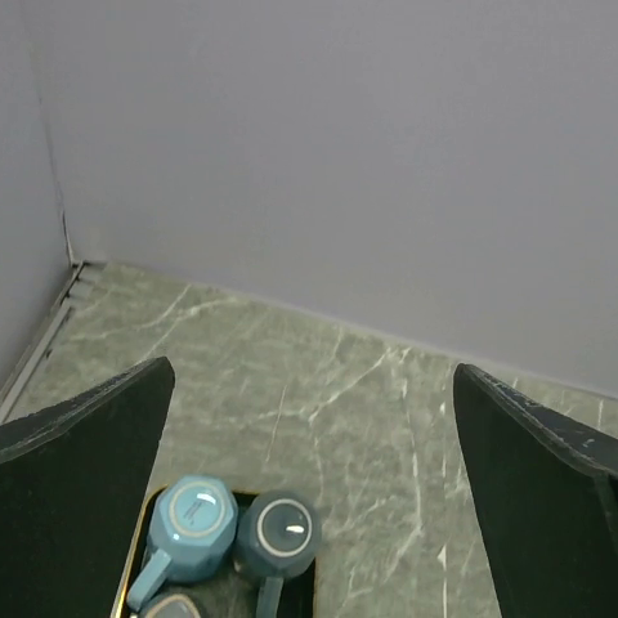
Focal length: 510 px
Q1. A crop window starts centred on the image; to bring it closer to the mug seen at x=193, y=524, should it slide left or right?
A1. left

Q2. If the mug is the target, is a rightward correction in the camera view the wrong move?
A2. yes

